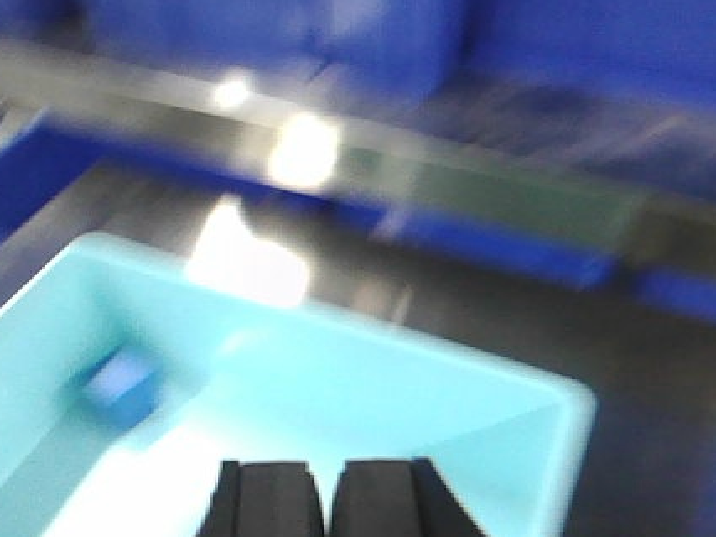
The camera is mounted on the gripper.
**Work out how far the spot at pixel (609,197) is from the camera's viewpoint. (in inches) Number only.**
22.0

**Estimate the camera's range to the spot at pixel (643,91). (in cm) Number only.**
64.8

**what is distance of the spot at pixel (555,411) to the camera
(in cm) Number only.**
43.8

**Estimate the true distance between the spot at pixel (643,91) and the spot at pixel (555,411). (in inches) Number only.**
12.5

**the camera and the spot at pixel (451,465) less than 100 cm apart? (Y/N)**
Y

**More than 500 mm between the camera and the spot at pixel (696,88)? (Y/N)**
Y

